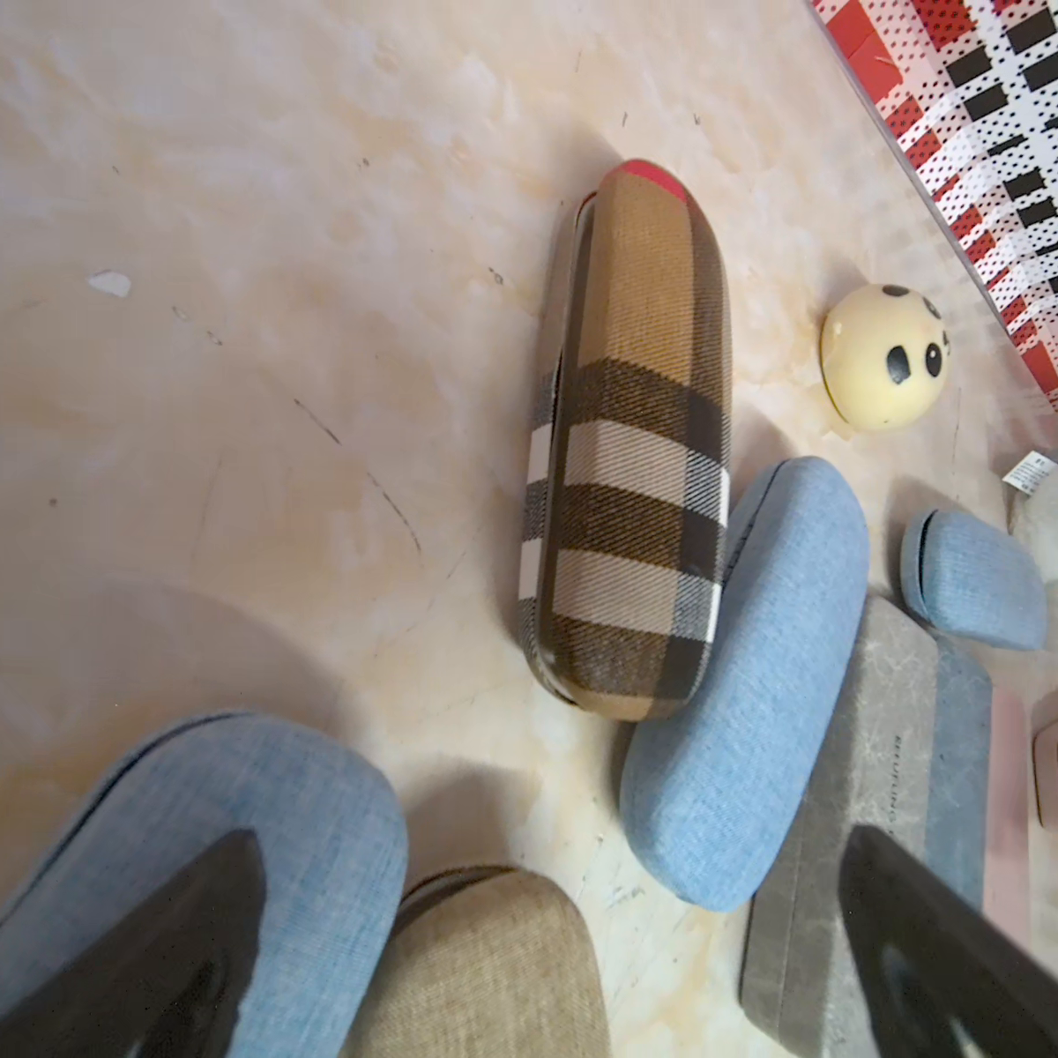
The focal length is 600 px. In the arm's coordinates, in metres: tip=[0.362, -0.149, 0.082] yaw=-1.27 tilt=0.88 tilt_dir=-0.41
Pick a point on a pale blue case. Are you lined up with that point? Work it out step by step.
Pale blue case: pixel (315, 851)
Spot straight below the gripper: (377, 774)
Error right in the picture ≈ -0.025 m
Error up in the picture ≈ -0.004 m
Picture right, in the arm's axes = (cos(yaw), sin(yaw)) = (cos(-1.27), sin(-1.27)) = (0.296, -0.955)
Picture up, in the arm's axes = (-sin(yaw), cos(yaw)) = (0.955, 0.296)
Move = error right × picture right + error up × picture up = -0.025 × (0.296, -0.955) + (-0.004) × (0.955, 0.296) = (-0.011, 0.023) m
Target = tip + move = (0.362, -0.149) + (-0.011, 0.023) = (0.351, -0.126) m
Length of the move = √((-0.011)² + 0.023²) = 0.025 m
Lined up (within 0.02 m)? 0.025 ≥ 0.02, so no
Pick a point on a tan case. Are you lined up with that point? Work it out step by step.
Tan case: pixel (489, 962)
Spot straight below the gripper: (377, 774)
Error right in the picture ≈ 0.012 m
Error up in the picture ≈ -0.032 m
Picture right, in the arm's axes = (cos(yaw), sin(yaw)) = (cos(-1.27), sin(-1.27)) = (0.296, -0.955)
Picture up, in the arm's axes = (-sin(yaw), cos(yaw)) = (0.955, 0.296)
Move = error right × picture right + error up × picture up = 0.012 × (0.296, -0.955) + (-0.032) × (0.955, 0.296) = (-0.027, -0.021) m
Target = tip + move = (0.362, -0.149) + (-0.027, -0.021) = (0.335, -0.170) m
Length of the move = √((-0.027)² + (-0.021)²) = 0.034 m
Lined up (within 0.02 m)? 0.034 ≥ 0.02, so no
